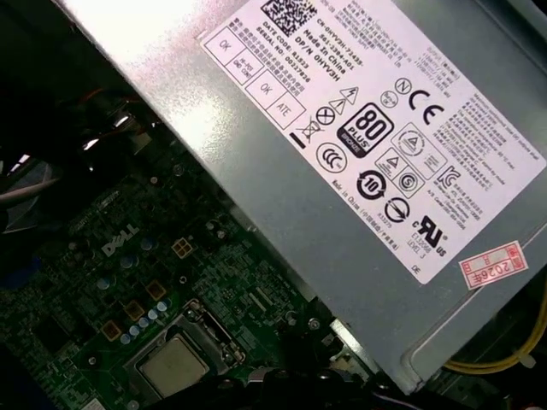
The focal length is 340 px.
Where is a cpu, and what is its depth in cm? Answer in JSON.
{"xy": [173, 366], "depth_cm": 20.6}
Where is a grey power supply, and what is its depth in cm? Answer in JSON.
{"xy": [360, 129], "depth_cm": 8.0}
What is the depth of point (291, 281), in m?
0.218
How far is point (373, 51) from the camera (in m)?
0.081
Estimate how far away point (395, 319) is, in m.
0.077
